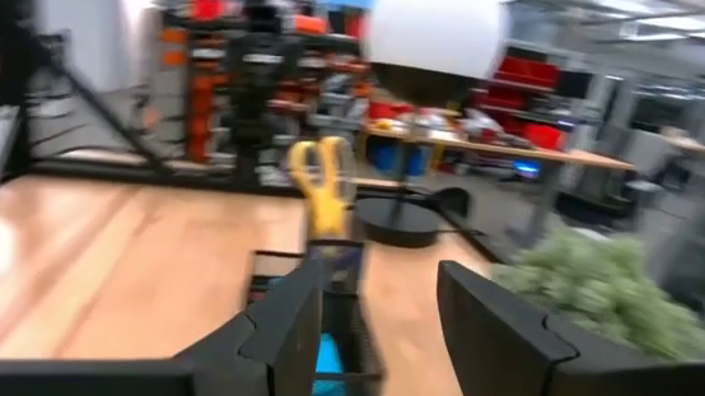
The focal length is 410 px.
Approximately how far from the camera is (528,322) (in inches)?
2.75

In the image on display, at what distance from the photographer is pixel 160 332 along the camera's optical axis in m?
0.35

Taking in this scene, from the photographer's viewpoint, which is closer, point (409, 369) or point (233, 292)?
point (409, 369)

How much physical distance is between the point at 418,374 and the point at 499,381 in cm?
30.7

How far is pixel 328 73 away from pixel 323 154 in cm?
194.2

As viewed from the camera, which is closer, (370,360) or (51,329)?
(370,360)

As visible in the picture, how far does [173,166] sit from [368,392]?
1.912ft

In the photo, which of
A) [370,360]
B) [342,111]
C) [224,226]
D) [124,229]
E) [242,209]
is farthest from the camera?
[342,111]

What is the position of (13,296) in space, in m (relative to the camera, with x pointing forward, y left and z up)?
(0.356, 0.309, -0.089)

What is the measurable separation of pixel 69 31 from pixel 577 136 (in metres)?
5.79

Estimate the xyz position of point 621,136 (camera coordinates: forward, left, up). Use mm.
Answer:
(3050, -1964, 445)

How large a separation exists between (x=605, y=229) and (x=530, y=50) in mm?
3114

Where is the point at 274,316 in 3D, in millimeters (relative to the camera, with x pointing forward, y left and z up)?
(70, 14, -21)

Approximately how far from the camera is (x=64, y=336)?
320 millimetres

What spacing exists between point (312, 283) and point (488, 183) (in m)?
4.86

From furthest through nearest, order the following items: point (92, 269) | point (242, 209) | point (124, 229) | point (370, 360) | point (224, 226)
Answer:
1. point (242, 209)
2. point (224, 226)
3. point (124, 229)
4. point (92, 269)
5. point (370, 360)

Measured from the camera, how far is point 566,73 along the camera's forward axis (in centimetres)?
449.5

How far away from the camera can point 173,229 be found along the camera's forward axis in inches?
21.31

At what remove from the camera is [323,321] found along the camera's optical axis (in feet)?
1.18

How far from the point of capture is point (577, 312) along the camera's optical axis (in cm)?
28.4

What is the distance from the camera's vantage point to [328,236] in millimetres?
390

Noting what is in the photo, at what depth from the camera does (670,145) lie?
110.05 inches

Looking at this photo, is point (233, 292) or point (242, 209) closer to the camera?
point (233, 292)
